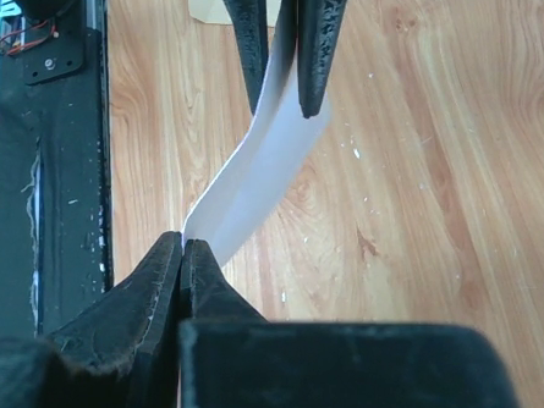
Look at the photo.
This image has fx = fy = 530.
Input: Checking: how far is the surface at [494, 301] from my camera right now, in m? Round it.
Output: Close to 0.37 meters.
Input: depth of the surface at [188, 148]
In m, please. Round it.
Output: Somewhere near 0.45 meters.
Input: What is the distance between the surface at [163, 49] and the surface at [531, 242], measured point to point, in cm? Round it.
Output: My estimate is 35 centimeters.
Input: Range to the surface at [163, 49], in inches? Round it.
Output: Roughly 19 inches from the viewpoint.
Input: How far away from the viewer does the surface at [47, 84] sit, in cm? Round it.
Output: The depth is 51 centimeters.
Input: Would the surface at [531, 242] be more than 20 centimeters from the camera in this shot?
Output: Yes.
